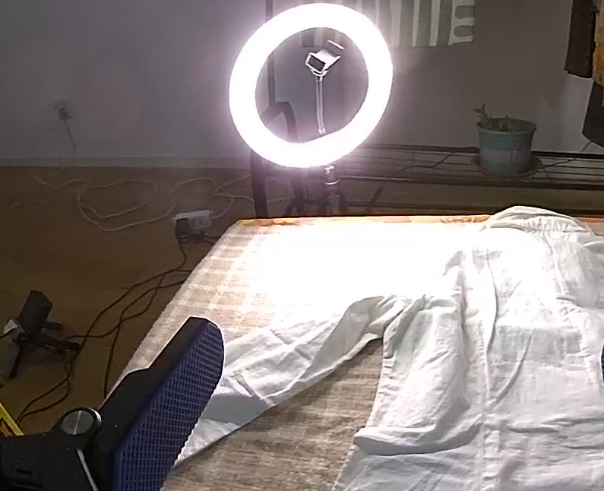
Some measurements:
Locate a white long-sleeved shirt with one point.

(506, 382)

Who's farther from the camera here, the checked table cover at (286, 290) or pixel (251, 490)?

checked table cover at (286, 290)

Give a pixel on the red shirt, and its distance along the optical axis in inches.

not in the image

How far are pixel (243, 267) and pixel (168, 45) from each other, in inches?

46.9

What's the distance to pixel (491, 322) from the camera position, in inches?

19.6

